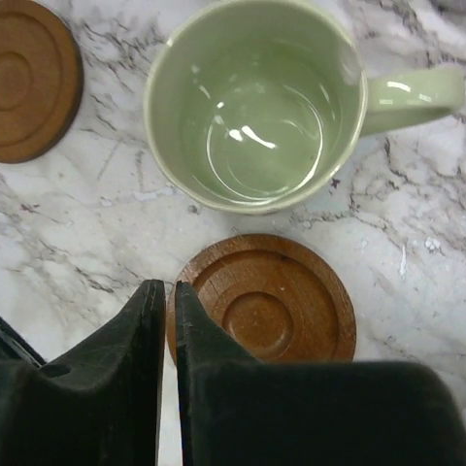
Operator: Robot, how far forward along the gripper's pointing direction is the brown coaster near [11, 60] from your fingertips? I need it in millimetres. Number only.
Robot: 193
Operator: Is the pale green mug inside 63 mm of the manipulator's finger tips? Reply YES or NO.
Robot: NO.
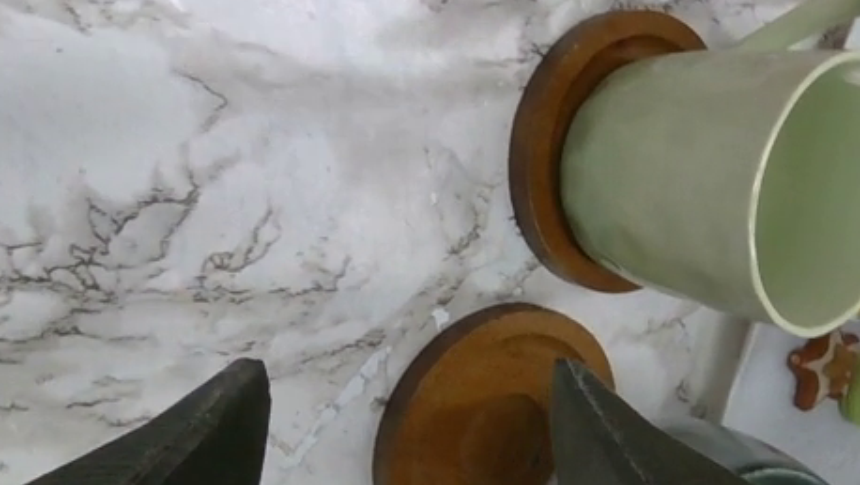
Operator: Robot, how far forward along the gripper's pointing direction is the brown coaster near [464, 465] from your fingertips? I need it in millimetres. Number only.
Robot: 57
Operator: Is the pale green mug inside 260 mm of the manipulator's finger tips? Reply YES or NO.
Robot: YES.
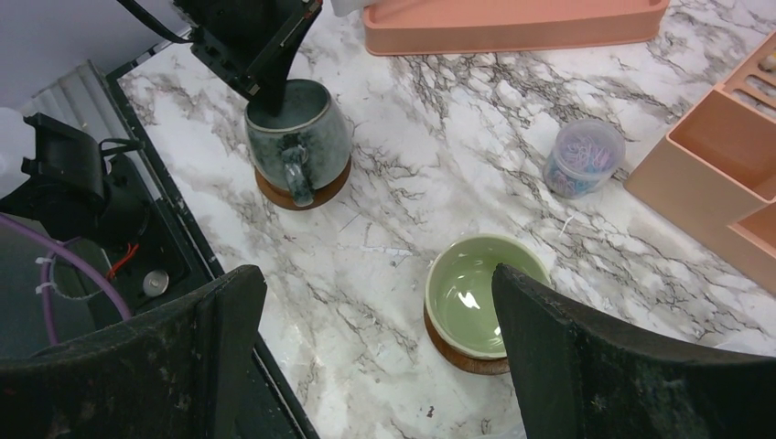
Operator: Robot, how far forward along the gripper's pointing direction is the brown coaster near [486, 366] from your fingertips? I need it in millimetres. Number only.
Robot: 43
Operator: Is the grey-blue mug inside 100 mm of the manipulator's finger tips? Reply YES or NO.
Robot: NO.
